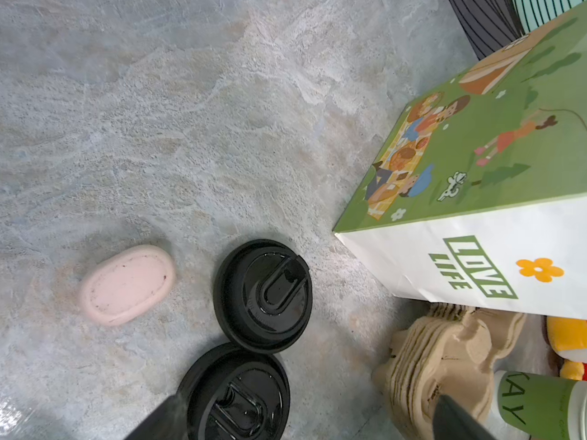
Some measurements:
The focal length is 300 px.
[request] Is the surface at x=542, y=47 nearer to the camera than the surface at x=58, y=354, or the other way round?
[reply] The surface at x=58, y=354
[request] Is the surface at x=386, y=215 out past 0.1 meters from the camera? Yes or no?
[reply] Yes
[request] how far is the surface at x=314, y=320 from the surface at x=80, y=58 in real life
[reply] 0.269 meters
[request] From where this photo was taken, how far away is the surface at x=358, y=157?
[reply] 0.344 meters
